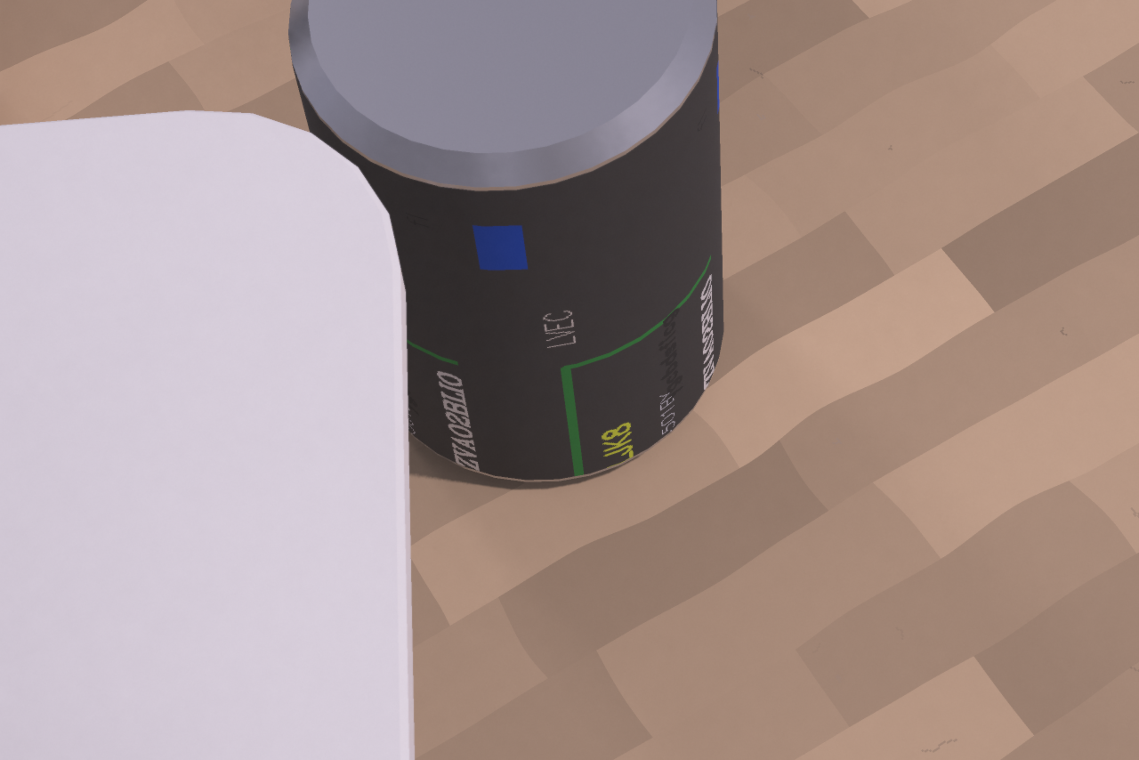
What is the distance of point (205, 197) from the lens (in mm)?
347

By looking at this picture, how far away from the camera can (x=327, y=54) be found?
0.41 meters

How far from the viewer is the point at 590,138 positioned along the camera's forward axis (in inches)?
15.87

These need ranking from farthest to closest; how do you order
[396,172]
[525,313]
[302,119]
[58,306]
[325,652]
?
[302,119]
[525,313]
[396,172]
[58,306]
[325,652]

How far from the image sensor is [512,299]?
433 millimetres

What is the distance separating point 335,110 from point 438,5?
0.03 m

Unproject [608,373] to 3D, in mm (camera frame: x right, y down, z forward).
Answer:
(7, -1, 460)

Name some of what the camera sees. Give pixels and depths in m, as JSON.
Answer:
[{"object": "can", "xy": [536, 213], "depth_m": 0.410}]

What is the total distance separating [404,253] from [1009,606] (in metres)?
0.14

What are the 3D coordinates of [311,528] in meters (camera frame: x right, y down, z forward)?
(-0.034, 0.019, 0.319)

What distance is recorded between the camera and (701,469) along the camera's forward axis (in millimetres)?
494

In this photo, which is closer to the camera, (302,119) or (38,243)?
(38,243)

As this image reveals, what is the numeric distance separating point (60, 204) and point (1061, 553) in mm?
221

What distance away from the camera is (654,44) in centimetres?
41.1

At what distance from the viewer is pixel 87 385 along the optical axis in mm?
333

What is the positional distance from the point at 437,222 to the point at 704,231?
6.0 cm

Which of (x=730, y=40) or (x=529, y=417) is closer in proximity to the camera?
(x=529, y=417)

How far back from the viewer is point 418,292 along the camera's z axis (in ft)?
1.44
